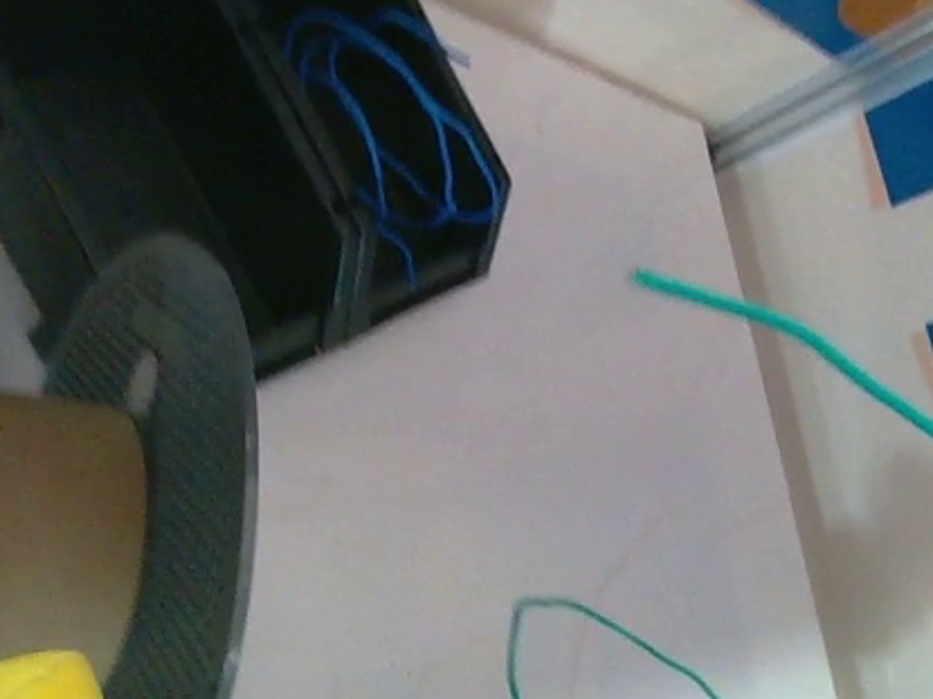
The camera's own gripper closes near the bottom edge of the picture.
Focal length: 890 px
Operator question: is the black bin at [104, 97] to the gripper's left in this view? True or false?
True
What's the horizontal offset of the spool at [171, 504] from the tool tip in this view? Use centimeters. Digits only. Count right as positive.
-9.3
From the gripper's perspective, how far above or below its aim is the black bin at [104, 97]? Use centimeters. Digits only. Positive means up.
0.6
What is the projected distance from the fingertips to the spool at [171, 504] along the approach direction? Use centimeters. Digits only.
11.6
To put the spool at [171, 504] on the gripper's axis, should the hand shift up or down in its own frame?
down
